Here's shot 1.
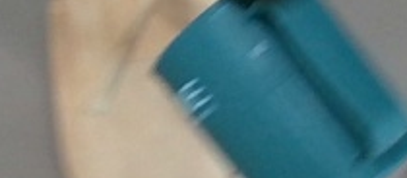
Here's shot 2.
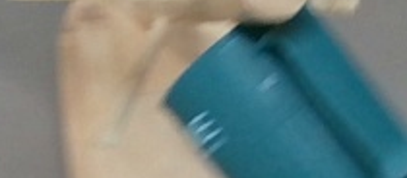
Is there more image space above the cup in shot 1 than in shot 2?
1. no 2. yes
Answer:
1. no
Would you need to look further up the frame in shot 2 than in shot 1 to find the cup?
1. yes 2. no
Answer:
2. no
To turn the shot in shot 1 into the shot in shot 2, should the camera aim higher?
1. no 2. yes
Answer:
2. yes
